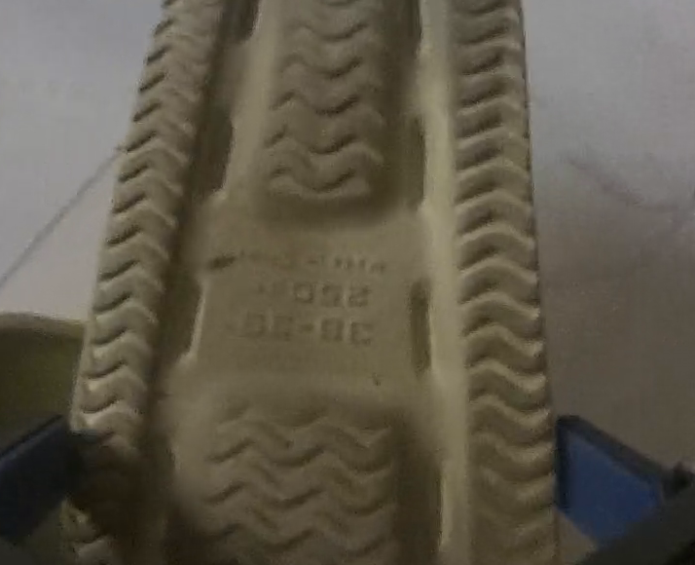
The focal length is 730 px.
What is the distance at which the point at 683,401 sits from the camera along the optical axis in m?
0.270

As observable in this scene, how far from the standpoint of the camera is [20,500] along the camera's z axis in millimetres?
109

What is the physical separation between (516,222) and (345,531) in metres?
0.067

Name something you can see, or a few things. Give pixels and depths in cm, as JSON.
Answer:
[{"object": "beige slipper", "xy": [328, 210], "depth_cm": 14.7}]

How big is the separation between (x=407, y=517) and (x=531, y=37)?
0.226m

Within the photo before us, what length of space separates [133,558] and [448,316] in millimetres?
75

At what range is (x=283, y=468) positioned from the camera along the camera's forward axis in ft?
0.431

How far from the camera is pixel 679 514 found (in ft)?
0.283

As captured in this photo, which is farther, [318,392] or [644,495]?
[318,392]

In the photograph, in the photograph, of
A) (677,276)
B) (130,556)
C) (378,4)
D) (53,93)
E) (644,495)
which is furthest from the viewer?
(677,276)

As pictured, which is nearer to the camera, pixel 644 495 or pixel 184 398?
pixel 644 495

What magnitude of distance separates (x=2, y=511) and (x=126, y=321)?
0.047 metres

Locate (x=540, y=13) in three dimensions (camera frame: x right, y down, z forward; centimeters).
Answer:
(8.4, -11.4, 29.7)

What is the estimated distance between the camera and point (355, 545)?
127 mm

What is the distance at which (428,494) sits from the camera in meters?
0.131

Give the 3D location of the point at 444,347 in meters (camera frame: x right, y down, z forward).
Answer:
(0.018, 0.012, 0.139)

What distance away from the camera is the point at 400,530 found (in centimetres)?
12.8

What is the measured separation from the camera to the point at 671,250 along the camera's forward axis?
11.18 inches
